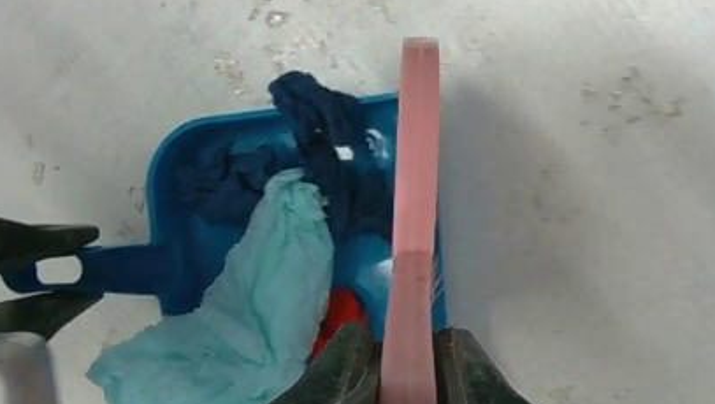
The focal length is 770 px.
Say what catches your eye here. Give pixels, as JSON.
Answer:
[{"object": "pink hand brush", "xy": [415, 176]}]

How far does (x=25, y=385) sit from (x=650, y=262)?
22.6 centimetres

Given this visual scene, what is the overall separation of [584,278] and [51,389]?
205 millimetres

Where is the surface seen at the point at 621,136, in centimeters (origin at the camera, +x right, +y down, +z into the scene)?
(10.3, -2.6, 29.1)

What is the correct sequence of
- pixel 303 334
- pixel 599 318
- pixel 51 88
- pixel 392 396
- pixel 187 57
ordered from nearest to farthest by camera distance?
pixel 392 396
pixel 303 334
pixel 599 318
pixel 187 57
pixel 51 88

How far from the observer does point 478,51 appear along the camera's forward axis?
0.307 m

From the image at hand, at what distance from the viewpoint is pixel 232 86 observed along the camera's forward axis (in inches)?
13.79

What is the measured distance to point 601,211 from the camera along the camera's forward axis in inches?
11.77

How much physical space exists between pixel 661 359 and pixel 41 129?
31.3 cm

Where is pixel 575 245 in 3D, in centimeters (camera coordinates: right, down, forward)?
(8.9, 1.8, 30.5)

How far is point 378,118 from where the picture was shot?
302 mm

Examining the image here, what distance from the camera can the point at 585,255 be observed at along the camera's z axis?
0.304 metres

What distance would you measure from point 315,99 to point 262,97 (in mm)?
64

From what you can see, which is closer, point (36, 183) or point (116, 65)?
point (116, 65)

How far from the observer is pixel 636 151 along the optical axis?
0.952 feet

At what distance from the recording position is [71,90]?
15.10 inches

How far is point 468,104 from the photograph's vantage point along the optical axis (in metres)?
0.312

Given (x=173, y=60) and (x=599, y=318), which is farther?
(x=173, y=60)
